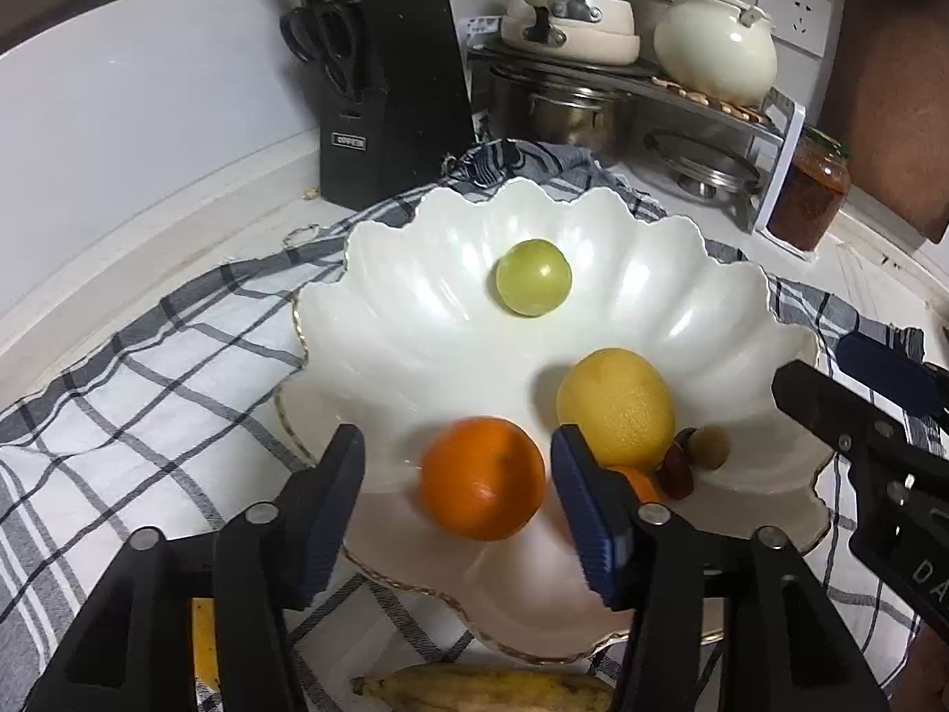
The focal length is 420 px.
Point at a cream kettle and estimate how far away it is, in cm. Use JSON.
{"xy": [712, 42], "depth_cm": 31.9}
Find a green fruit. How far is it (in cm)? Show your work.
Position in the image: (532, 275)
Opposite edges: (499, 294), (567, 261)
Span in the image = sqrt((567 - 499)^2 + (294 - 261)^2) = 76 px
Real span ≈ 4.8 cm
Distance = focal length * real span / span in the image = 420 * 4.8 / 76 = 26.5 cm
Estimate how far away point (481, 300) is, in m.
0.28
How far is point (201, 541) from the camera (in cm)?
6.8
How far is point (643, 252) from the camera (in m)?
0.28
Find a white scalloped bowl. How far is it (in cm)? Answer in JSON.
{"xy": [414, 346], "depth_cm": 24.9}
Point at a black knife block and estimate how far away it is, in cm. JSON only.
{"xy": [384, 144], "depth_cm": 33.7}
